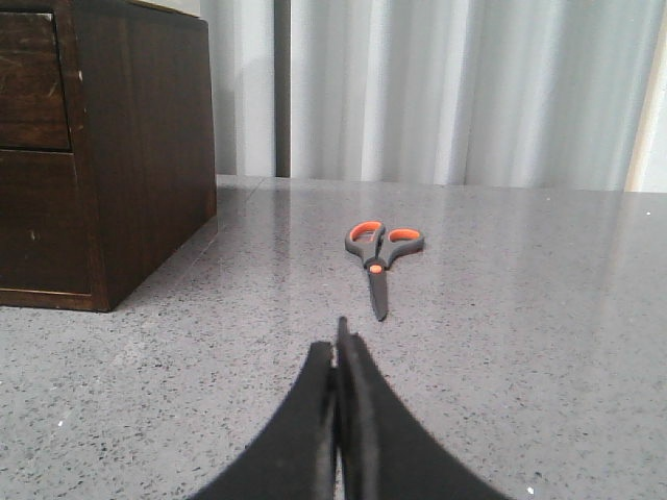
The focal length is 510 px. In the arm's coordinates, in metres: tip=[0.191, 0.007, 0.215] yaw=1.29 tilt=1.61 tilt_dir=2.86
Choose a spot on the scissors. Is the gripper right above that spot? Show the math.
Scissors: at (378, 257)
Going straight down, the gripper lands: below the picture
Offset right in the picture ≈ 0.039 m
Offset up in the picture ≈ 0.337 m
Picture right, in the arm's axes = (cos(yaw), sin(yaw)) = (cos(1.29), sin(1.29)) = (0.277, 0.961)
Picture up, in the arm's axes = (-sin(yaw), cos(yaw)) = (-0.961, 0.277)
Move = offset right · picture right + offset up · picture up = 0.039 · (0.277, 0.961) + 0.337 · (-0.961, 0.277) = (-0.313, 0.131) m
Goal = tip + move = (0.191, 0.007) + (-0.313, 0.131) = (-0.122, 0.138) m
Distance to move = √((-0.313)² + 0.131²) = 0.339 m
Lined up (within 0.02 m)? 0.339 ≥ 0.02, so no
